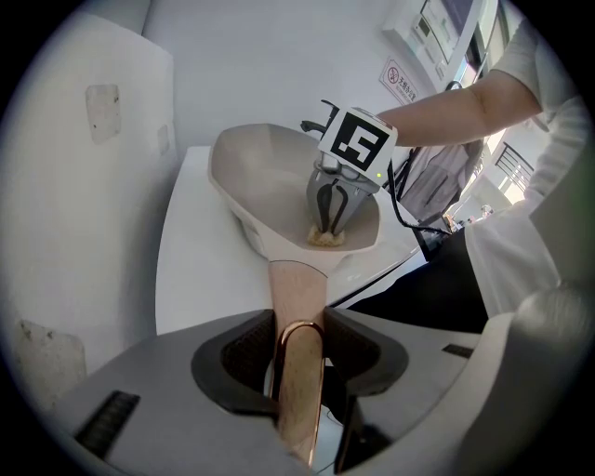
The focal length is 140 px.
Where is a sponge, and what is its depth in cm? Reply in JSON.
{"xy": [317, 238], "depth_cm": 25.0}
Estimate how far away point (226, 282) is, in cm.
14.5
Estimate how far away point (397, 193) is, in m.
0.73
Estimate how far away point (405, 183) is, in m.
0.70
